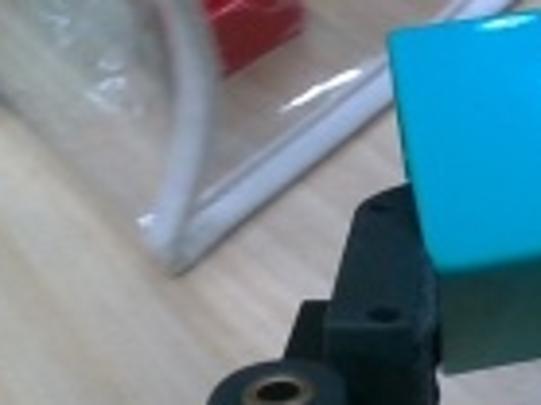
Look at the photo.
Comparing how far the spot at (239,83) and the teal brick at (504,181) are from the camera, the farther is the spot at (239,83).
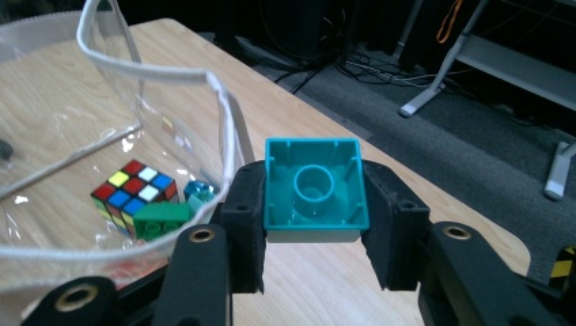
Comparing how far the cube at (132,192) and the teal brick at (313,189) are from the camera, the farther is the cube.
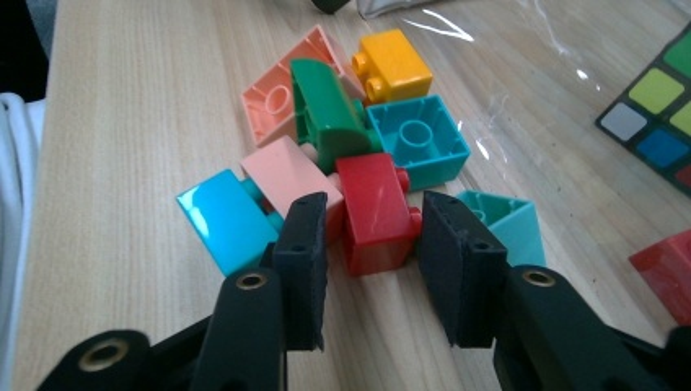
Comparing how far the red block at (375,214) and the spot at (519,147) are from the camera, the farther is the spot at (519,147).
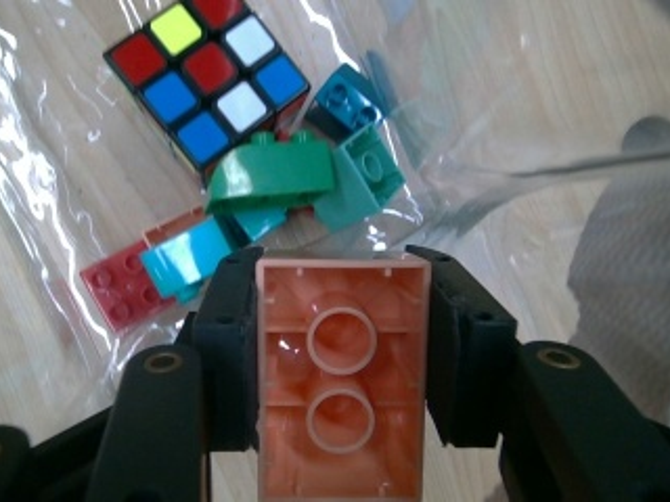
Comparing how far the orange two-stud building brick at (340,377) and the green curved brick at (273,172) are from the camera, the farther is the green curved brick.
